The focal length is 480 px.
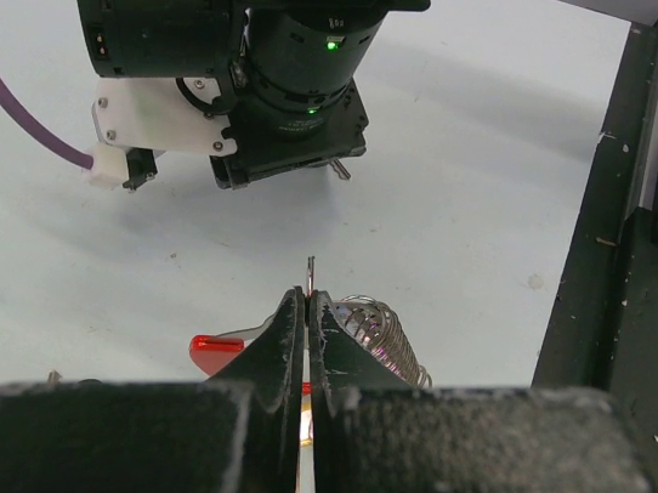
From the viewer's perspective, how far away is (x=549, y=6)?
567 mm

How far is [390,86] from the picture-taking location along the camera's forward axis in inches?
17.86

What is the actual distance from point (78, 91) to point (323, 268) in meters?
0.286

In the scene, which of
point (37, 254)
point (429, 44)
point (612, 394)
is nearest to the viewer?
point (612, 394)

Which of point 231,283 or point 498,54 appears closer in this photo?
point 231,283

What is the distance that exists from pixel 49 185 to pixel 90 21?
0.758 feet

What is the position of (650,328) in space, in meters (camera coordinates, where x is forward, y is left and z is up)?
(0.323, -0.216, -0.055)

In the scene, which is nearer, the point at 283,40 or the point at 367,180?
the point at 283,40

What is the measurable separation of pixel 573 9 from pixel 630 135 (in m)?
0.205

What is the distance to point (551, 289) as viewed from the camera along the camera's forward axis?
0.338 metres

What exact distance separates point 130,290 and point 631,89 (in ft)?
1.722

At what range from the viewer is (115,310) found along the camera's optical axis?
301 mm

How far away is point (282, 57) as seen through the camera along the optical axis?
0.667ft

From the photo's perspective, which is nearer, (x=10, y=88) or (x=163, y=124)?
(x=163, y=124)

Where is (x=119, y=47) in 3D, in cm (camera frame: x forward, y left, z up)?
(17.5, 7.9, 7.5)

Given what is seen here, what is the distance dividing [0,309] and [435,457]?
34.3 cm

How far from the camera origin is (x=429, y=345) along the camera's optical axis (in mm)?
305

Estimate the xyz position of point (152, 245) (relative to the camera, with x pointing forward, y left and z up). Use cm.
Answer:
(33.1, 12.5, 0.0)

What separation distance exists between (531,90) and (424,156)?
0.506 ft

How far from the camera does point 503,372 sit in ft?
0.983

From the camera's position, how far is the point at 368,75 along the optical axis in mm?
461

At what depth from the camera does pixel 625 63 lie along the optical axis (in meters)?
0.522

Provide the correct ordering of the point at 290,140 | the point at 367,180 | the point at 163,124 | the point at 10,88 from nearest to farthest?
1. the point at 163,124
2. the point at 290,140
3. the point at 367,180
4. the point at 10,88
